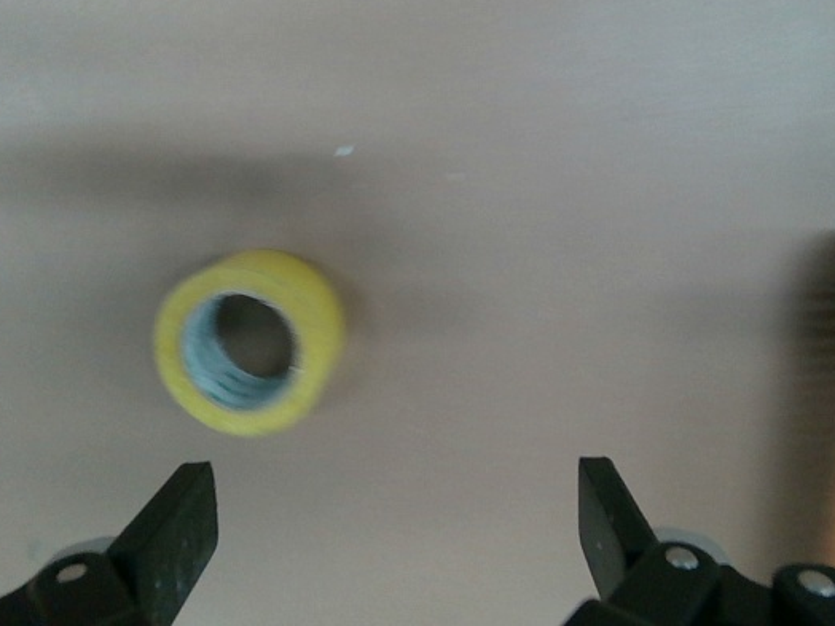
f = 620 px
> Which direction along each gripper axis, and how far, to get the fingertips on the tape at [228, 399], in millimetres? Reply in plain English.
Using the gripper's own axes, the move from the fingertips to the tape at [228, 399] is 115 mm to the left, 57 mm down and 205 mm forward.
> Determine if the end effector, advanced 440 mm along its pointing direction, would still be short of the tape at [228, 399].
no
